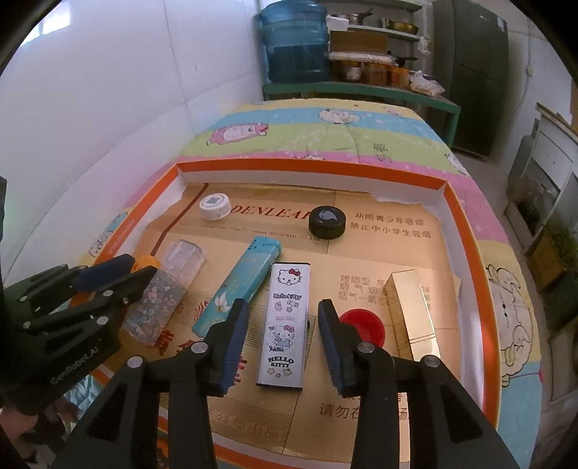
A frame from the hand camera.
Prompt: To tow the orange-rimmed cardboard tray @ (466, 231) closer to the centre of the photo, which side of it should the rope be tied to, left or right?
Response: Left.

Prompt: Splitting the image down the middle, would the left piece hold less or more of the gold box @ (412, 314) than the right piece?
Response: Less.

